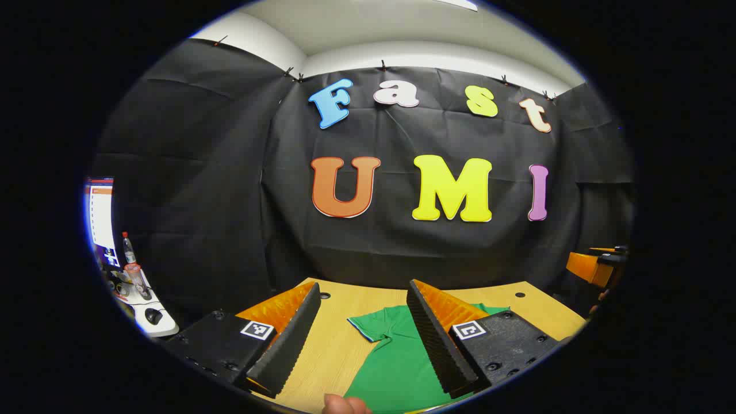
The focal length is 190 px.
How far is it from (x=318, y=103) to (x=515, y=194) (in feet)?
3.839

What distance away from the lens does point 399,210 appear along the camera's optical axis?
2.492 feet

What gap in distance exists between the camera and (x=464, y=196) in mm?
714

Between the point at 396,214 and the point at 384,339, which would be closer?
the point at 384,339

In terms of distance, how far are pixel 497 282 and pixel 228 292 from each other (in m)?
1.249

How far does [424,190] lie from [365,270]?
463 millimetres

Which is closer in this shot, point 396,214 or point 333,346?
point 333,346

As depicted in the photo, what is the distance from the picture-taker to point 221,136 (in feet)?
1.776

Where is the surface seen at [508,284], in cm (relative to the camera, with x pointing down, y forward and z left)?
(42.9, 66.0, -72.9)

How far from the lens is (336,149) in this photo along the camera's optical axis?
837mm

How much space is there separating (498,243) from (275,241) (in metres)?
1.060

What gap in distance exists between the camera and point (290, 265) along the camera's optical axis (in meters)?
0.819

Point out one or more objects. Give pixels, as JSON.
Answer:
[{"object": "lit screen", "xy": [102, 218]}, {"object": "light wooden table", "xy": [337, 351]}, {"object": "red cap", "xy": [125, 234]}]

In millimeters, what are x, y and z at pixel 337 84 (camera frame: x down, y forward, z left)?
(-843, 838, 169)

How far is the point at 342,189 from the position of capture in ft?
2.674

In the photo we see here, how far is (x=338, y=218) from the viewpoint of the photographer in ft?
2.636

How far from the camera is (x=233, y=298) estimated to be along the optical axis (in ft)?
1.855
